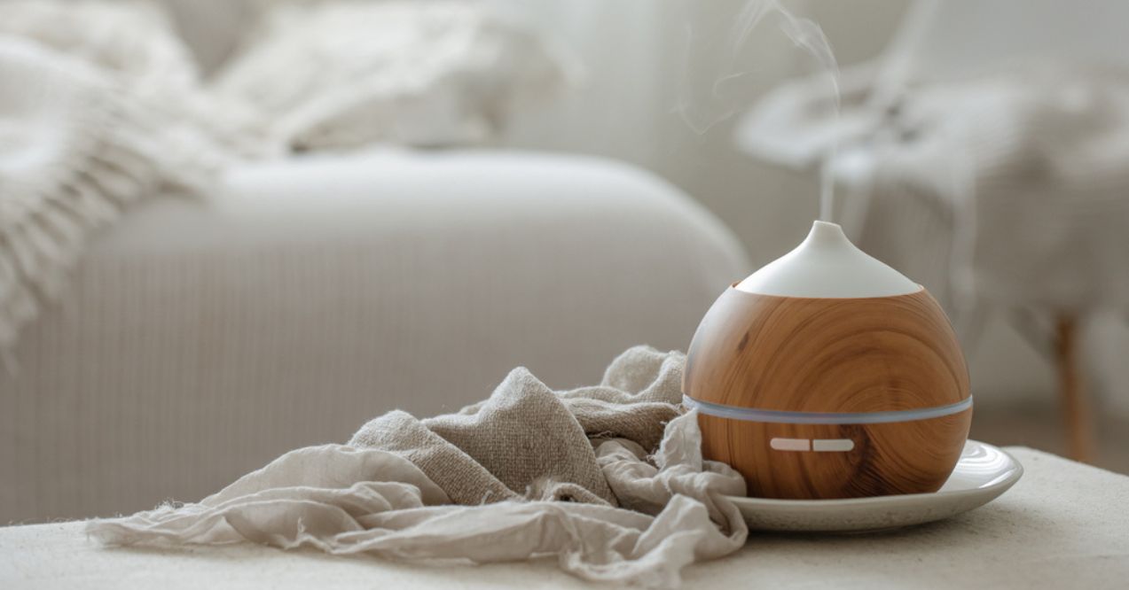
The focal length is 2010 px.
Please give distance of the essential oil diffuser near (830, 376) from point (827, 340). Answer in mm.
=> about 21 mm
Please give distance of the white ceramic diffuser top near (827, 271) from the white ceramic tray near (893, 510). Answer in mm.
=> about 144 mm
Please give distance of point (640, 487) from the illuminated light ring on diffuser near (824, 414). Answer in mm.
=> about 115 mm
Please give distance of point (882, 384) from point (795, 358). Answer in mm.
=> about 50 mm
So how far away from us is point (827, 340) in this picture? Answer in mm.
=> about 1135 mm
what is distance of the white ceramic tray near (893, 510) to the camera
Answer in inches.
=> about 44.7 in
